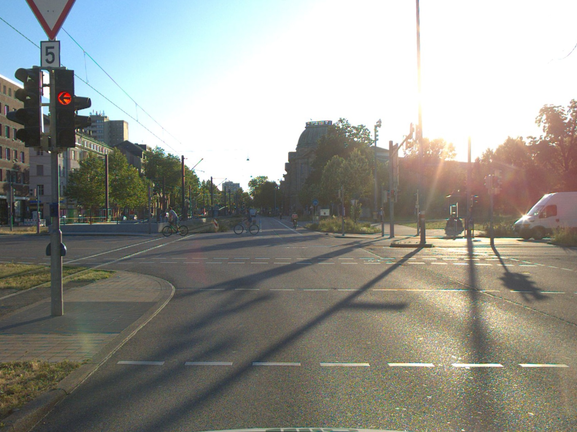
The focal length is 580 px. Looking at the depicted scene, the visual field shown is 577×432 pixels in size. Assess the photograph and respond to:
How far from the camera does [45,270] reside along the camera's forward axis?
615 inches

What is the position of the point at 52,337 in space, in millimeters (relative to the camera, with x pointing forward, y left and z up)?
(7112, 2890, -1424)

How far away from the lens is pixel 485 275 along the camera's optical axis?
14.9m

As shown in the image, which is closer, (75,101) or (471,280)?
(75,101)

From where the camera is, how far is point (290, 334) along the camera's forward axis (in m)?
7.46

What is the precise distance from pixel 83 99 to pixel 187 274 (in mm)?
6825

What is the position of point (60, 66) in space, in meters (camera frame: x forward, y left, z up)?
(8.50, 3.35, 2.10)

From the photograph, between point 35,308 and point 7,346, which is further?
point 35,308

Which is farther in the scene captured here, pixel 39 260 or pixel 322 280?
pixel 39 260

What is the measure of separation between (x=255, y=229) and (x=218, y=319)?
113 ft

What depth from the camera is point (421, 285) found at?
41.4ft

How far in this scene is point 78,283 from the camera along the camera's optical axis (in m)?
12.8

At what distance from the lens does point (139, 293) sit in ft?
36.0

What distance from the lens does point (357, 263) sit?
1797cm

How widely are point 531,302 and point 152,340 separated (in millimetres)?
6817

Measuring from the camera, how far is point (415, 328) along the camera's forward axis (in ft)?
26.0

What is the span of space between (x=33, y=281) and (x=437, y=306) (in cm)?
908

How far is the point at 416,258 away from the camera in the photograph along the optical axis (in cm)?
1960

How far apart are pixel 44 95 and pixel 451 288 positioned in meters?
8.45

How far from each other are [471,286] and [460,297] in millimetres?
1820

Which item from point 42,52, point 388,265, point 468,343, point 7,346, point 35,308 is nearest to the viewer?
point 7,346

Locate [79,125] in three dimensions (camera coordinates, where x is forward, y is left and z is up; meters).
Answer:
(8.55, 3.09, 1.27)

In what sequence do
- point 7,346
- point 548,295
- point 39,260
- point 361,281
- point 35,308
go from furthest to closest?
point 39,260, point 361,281, point 548,295, point 35,308, point 7,346
